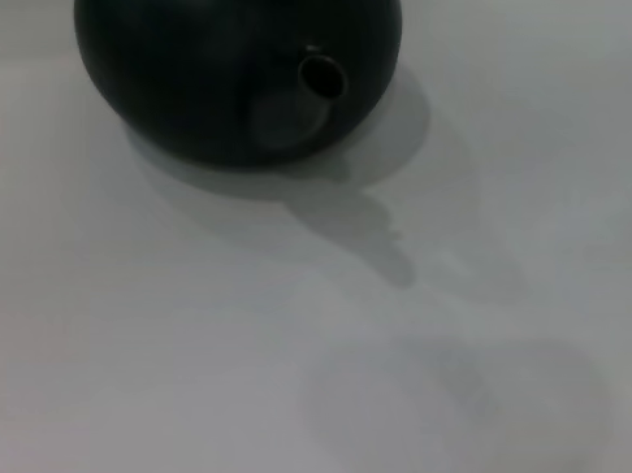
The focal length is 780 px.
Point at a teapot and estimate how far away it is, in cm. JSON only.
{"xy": [236, 31], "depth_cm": 25.8}
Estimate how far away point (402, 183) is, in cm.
31.7
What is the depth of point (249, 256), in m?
0.283
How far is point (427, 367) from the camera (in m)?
0.257
